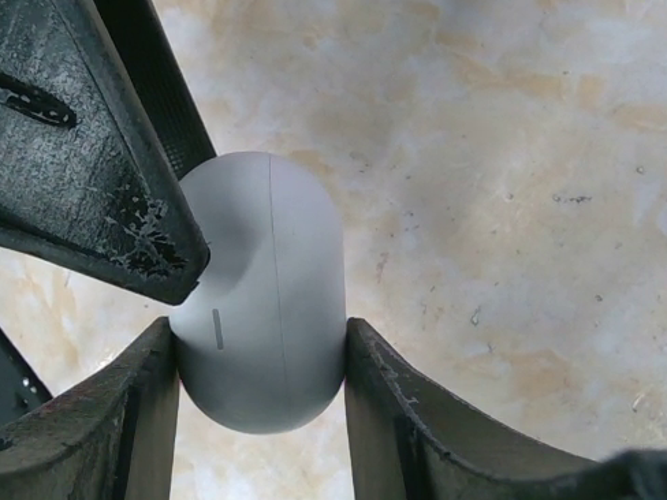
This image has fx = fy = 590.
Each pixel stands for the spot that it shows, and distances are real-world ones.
<question>The point at (626,241) to the point at (155,373), how far?</question>
<answer>16 cm</answer>
<question>What's the distance from my viewpoint to the point at (626,241)?</question>
<answer>20 cm</answer>
<question>what depth is the point at (155,373) at</question>
<answer>11 cm</answer>
<question>Report the point-to-point distance between the point at (496,375) and the point at (18,462).</question>
<answer>18 cm</answer>
